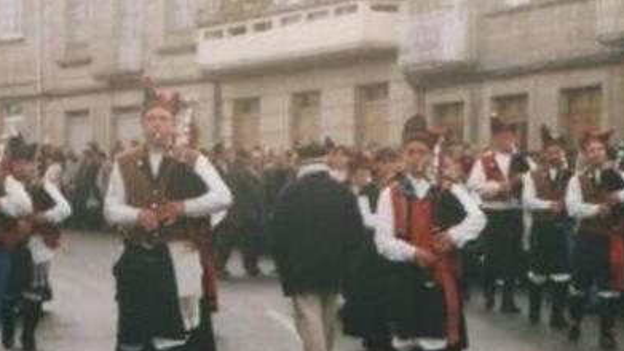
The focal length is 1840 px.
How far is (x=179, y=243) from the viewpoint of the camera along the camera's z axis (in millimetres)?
11792

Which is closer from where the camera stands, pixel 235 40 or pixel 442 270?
pixel 442 270

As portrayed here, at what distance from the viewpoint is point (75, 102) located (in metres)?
51.5

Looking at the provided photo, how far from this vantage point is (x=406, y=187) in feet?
39.7

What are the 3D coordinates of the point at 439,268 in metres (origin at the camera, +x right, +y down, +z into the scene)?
(0.83, 0.61, 11.94)

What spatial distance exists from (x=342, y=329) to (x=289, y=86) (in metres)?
26.9

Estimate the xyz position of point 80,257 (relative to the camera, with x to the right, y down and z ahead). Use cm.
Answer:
(-376, 134, 3026)

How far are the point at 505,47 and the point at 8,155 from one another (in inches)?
848

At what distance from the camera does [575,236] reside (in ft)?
59.1

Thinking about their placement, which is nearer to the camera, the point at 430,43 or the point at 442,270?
the point at 442,270

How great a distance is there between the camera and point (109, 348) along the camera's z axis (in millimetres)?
16644

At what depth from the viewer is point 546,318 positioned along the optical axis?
1989cm

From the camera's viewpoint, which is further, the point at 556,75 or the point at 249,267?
the point at 556,75

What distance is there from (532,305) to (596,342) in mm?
2156

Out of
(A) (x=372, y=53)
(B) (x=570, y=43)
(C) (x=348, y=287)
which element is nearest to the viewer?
(C) (x=348, y=287)

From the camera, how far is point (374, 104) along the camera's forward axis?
135ft

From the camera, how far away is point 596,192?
1767 cm

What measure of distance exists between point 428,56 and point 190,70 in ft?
35.6

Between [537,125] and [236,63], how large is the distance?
11.1m

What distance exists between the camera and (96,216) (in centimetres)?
4083

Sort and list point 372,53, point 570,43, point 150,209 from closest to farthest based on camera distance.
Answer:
point 150,209
point 570,43
point 372,53

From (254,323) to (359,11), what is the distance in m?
21.1

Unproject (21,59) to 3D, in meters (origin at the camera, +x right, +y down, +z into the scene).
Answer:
(-8.35, -3.34, 53.62)
